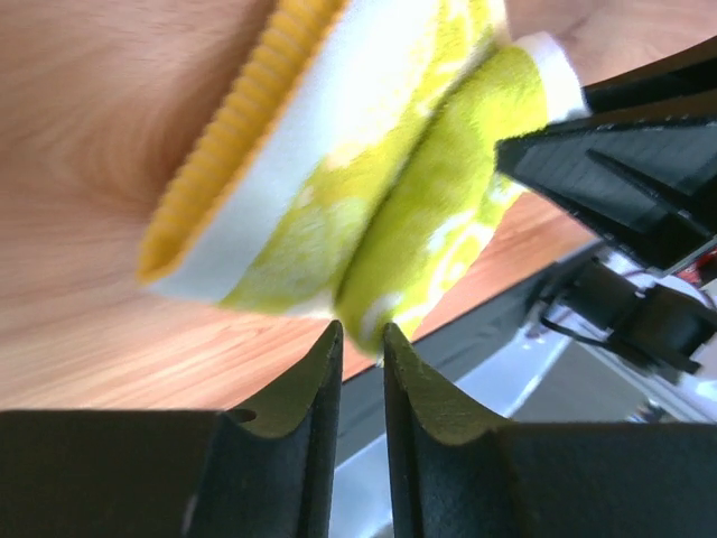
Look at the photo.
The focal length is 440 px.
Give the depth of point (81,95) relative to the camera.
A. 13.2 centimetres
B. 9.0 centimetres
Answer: B.
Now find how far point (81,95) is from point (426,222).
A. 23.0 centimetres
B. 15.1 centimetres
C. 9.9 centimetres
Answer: C.
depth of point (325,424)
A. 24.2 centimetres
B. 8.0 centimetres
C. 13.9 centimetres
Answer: B.
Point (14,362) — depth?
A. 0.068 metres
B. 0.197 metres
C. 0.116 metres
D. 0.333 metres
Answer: C.
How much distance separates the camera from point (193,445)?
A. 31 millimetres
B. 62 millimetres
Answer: A.
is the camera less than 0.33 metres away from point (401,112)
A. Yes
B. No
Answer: A.
